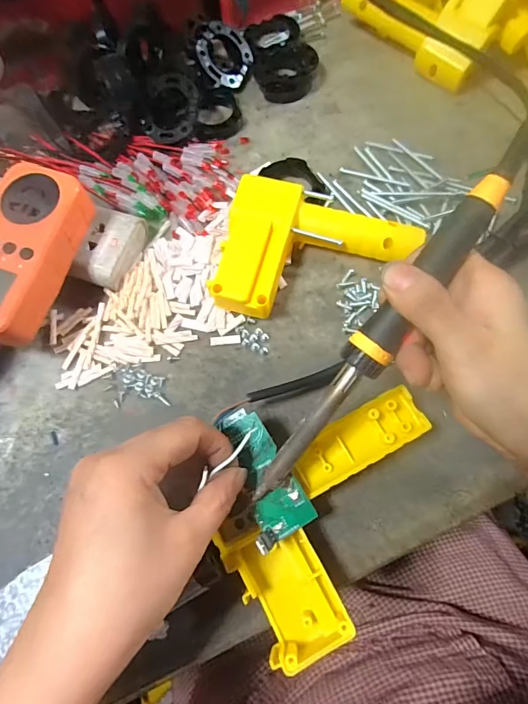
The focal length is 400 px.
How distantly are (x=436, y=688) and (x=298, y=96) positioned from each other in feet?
1.708

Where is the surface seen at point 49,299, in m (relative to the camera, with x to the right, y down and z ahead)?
(-0.154, -0.037, 0.290)

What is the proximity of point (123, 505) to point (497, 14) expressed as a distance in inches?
18.64

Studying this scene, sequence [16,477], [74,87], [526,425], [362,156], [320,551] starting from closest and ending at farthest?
[526,425] < [320,551] < [16,477] < [362,156] < [74,87]

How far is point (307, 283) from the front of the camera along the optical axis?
32.7cm

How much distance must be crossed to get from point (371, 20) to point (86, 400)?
0.450m

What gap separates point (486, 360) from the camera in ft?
0.608

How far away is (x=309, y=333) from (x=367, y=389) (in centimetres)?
6.0

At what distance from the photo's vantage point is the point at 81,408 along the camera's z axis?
0.983ft

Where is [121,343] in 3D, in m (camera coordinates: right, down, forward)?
(-0.109, -0.007, 0.309)

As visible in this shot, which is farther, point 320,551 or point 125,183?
point 125,183

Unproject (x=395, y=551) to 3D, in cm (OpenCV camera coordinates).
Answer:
(8.3, 12.7, 25.7)

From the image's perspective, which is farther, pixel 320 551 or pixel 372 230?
pixel 372 230

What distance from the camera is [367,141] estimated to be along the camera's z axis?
1.220 ft

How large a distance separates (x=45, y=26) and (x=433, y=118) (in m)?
0.367

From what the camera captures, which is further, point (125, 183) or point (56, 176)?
point (125, 183)

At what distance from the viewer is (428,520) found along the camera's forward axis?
0.261m

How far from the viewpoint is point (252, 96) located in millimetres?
404

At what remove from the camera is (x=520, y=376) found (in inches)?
7.22

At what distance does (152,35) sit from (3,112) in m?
0.164

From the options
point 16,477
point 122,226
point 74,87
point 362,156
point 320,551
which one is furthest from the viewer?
point 74,87

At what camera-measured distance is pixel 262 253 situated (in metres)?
0.304

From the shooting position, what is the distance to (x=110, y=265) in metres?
0.311
